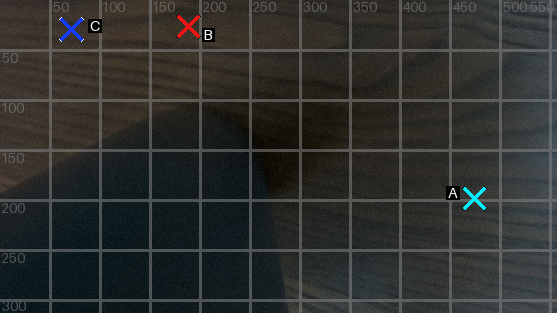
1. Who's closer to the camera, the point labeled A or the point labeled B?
point labeled A
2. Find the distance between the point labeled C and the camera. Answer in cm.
24.0
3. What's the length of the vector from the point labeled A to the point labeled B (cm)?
15.4
